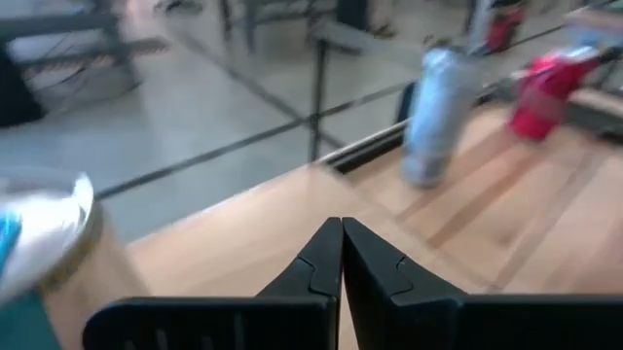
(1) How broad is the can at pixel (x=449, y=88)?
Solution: 5.8cm
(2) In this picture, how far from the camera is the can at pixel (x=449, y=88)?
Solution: 30.2cm
